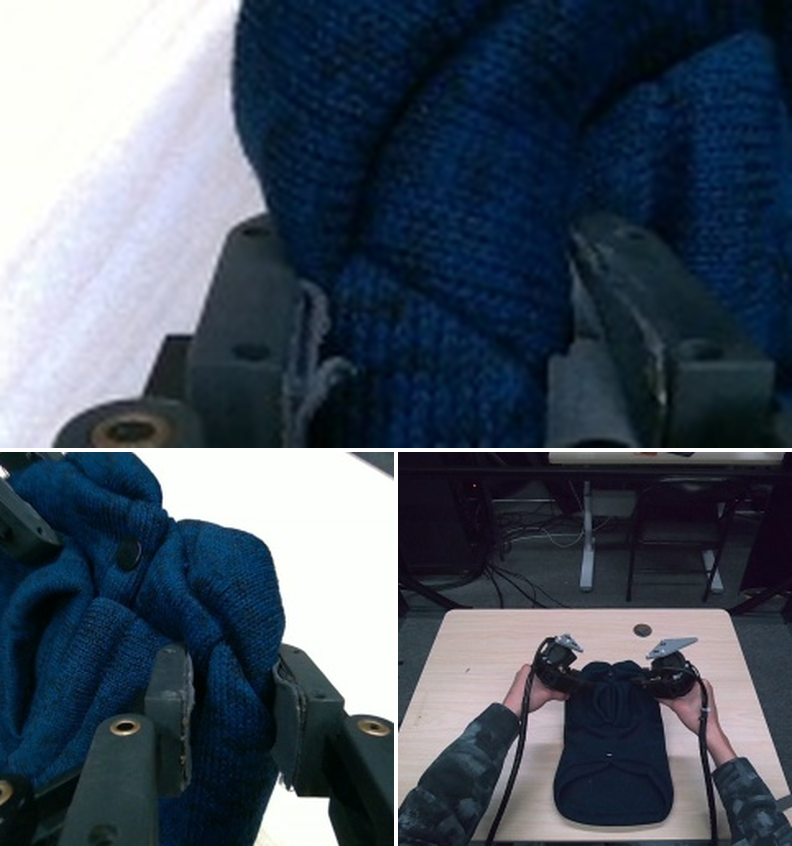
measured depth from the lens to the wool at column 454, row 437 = 9 centimetres
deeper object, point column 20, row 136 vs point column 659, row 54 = point column 20, row 136
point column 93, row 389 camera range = 19 centimetres
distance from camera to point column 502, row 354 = 9 centimetres
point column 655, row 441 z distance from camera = 8 centimetres
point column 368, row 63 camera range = 9 centimetres
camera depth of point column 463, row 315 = 9 centimetres
